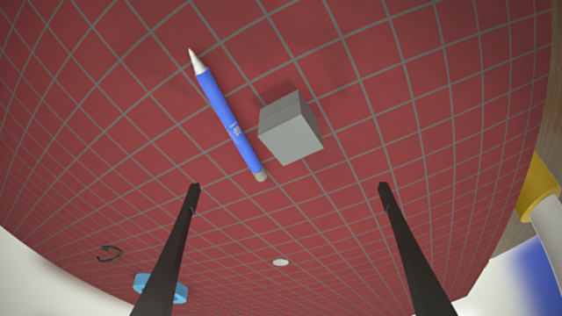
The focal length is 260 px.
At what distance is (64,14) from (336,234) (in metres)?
0.335

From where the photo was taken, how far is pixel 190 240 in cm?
30.3

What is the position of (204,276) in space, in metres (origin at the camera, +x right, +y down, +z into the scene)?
(-0.129, 0.199, 0.391)

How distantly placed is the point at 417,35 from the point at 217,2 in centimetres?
12.2

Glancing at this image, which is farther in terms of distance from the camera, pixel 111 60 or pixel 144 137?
pixel 144 137

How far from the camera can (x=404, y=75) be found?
156mm

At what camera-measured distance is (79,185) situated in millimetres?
232

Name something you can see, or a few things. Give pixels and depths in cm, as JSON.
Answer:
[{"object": "pen", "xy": [226, 117], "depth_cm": 16.8}, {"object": "coin", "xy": [280, 262], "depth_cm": 33.8}, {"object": "cube", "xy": [290, 128], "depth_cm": 15.0}]

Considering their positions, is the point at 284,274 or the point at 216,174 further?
the point at 284,274

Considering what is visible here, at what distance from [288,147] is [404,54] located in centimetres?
9.7

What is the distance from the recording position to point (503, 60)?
138mm

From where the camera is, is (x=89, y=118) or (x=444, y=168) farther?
(x=444, y=168)

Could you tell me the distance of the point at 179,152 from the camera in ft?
0.658

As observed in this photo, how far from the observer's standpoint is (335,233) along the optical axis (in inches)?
11.39

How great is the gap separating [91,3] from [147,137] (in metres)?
0.112

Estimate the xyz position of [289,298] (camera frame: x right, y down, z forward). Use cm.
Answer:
(1.7, 28.7, 47.6)

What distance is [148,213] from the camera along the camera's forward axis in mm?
263

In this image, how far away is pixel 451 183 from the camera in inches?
9.26
